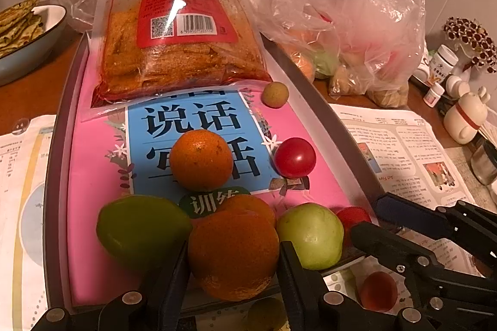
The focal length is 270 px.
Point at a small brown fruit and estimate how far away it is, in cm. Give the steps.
Position in the image: (276, 94)
Opposite edges: (263, 90), (288, 100)
Size in the image = √((288 - 263)² + (100 - 90)²) = 27 px
Physical size ≈ 2.6 cm
Distance = focal length × physical size / size in the image = 270 × 2.6 / 27 = 26.0 cm
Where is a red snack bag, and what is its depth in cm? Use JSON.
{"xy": [177, 13], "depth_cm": 19.7}
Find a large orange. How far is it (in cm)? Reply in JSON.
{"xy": [234, 254], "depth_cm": 10.1}
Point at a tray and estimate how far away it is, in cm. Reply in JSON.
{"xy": [96, 150], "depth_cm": 18.6}
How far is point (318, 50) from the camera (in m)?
0.273
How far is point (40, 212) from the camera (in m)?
0.156
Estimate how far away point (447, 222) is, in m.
0.132
